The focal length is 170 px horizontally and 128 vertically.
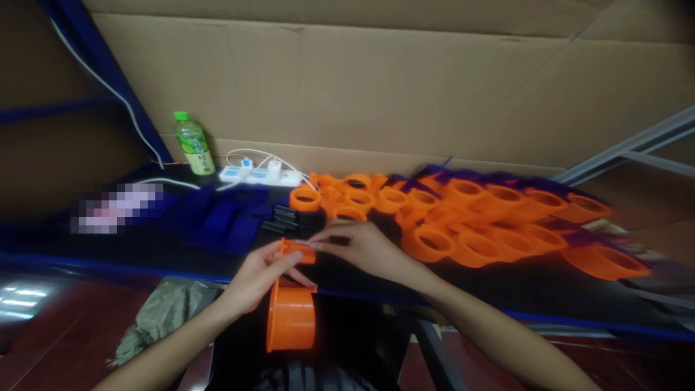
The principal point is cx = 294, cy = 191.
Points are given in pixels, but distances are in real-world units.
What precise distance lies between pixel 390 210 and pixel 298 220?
249 millimetres

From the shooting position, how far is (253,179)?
18.93 inches

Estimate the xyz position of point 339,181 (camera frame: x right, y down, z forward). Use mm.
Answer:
(119, -36, 459)

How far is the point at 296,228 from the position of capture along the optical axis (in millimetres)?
372

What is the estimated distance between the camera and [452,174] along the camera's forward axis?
0.46 metres

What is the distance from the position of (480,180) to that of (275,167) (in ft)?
1.72

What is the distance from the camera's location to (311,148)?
1.790ft

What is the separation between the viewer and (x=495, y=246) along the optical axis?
332 mm

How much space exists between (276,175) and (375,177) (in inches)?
10.91

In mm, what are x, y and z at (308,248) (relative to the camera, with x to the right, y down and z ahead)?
(21, 111, 256)

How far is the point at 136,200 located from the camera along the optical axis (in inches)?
16.30

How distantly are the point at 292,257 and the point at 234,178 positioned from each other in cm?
33.3

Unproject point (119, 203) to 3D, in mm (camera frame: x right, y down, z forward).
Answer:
(-401, 35, 397)

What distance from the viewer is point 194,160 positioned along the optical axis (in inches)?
18.17

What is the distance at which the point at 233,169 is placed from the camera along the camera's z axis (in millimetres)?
496

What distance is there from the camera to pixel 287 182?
49.1 centimetres
